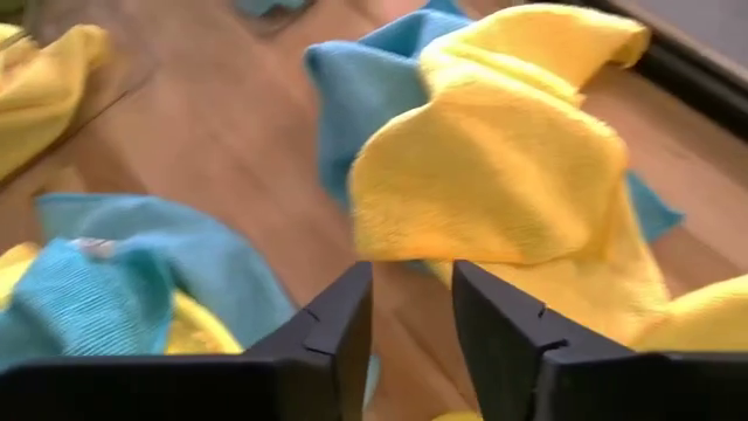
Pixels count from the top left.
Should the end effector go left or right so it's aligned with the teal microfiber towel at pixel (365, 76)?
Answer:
Left.
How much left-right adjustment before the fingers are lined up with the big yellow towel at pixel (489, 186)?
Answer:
1.7 inches to the right.
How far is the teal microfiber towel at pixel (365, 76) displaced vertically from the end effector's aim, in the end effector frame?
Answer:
2.0 inches up.
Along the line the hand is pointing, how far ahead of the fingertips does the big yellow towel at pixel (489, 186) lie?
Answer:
3.4 inches.
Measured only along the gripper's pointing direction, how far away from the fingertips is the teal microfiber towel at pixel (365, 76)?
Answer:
5.6 inches.
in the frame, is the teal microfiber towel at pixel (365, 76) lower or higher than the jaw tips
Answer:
Higher.
